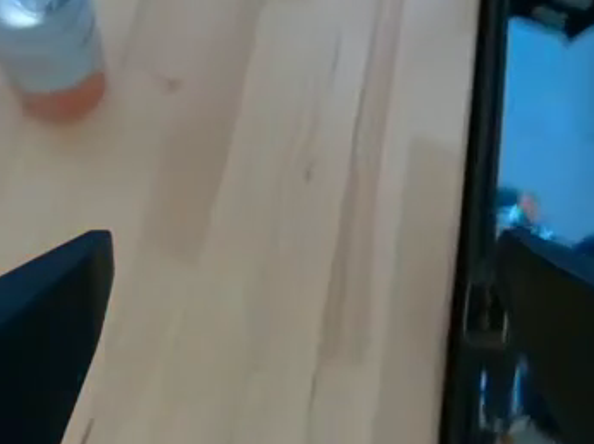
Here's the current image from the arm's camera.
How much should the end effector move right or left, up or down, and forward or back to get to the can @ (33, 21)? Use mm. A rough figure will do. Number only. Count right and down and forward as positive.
[-123, -23, 200]

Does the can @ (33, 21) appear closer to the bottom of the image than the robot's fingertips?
no

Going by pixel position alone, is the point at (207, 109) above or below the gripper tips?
above

